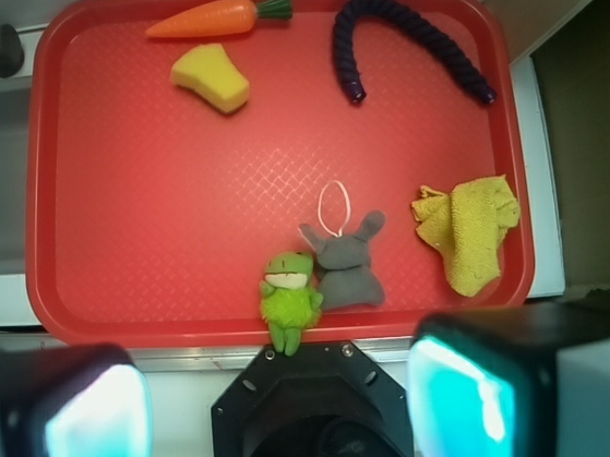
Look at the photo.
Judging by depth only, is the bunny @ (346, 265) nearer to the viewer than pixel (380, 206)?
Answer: Yes.
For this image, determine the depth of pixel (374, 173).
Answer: ~31.5 centimeters.
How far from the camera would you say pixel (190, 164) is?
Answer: ~30.3 centimeters.
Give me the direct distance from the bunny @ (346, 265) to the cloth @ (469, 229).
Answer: ~10.5 centimeters.
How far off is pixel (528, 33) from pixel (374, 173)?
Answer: ~17.8 centimeters.
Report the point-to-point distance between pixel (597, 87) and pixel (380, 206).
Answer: ~20.1 centimeters.
